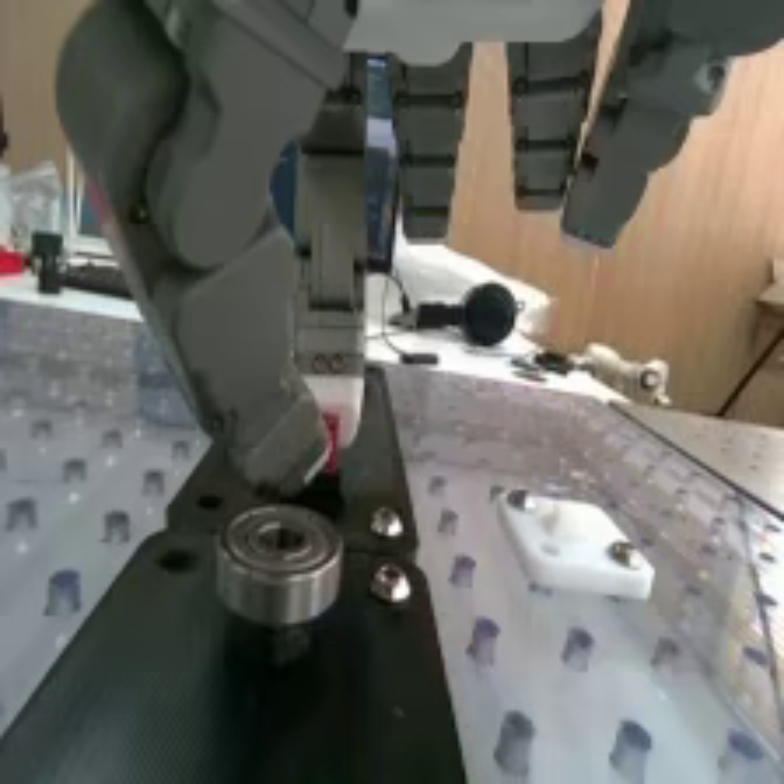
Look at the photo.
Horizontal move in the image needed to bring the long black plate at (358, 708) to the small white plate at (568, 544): right.
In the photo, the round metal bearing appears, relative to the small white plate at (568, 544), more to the left.
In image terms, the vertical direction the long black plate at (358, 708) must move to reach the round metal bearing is up.
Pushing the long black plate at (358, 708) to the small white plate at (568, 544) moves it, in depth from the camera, farther
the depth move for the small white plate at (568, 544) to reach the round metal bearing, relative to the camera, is closer
